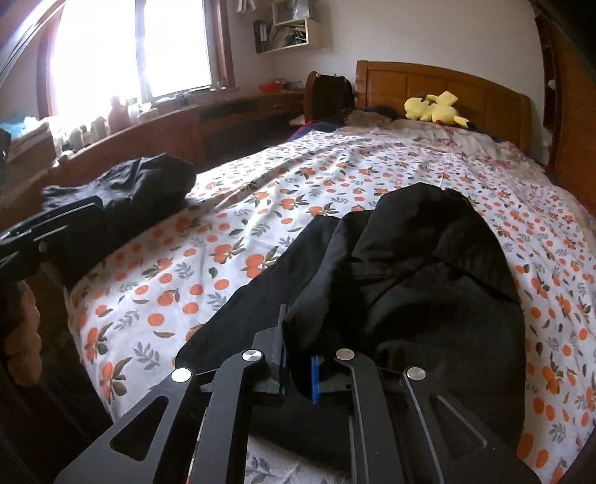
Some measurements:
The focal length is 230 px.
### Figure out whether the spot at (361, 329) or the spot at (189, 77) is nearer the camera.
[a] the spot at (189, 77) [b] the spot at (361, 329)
b

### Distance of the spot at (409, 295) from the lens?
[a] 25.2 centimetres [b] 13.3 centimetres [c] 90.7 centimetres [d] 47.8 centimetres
b

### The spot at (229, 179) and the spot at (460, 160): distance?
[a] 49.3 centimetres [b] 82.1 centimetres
b

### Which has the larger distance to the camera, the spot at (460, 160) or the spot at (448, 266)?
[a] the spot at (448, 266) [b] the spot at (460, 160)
b

